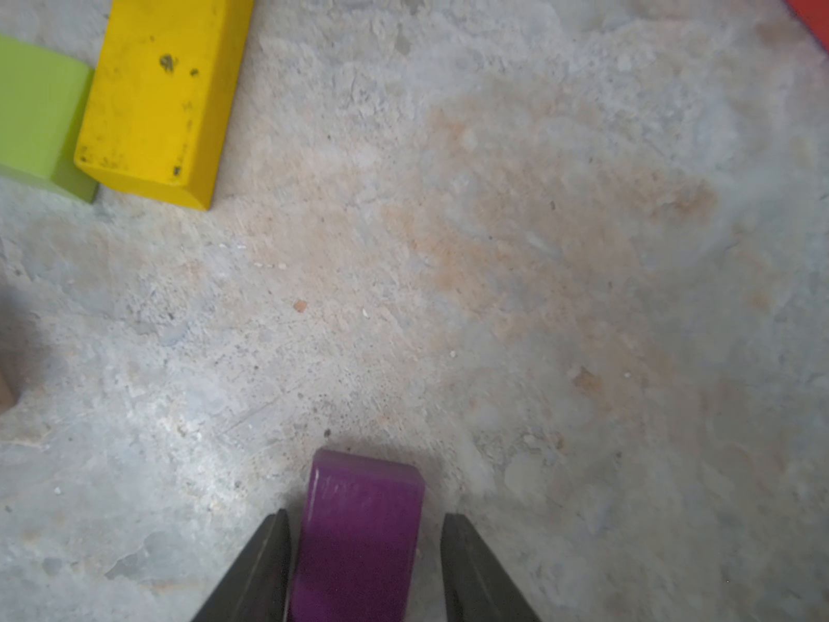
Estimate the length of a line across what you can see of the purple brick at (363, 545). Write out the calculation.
Real size ≈ 2.7 cm
Opposite edges: (300, 535), (414, 554)
Size in the image = √((414 - 300)² + (554 - 535)²) = 116 px
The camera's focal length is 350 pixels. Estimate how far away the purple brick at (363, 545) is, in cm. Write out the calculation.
Distance from the camera = focal length · real size / size in the image = 350 · 2.7 / 116 = 8.1 cm
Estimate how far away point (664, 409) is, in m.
0.104
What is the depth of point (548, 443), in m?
0.102
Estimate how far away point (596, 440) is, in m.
0.103
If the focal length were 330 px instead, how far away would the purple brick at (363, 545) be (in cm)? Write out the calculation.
Distance from the camera = focal length · real size / size in the image = 330 · 2.7 / 116 = 7.7 cm
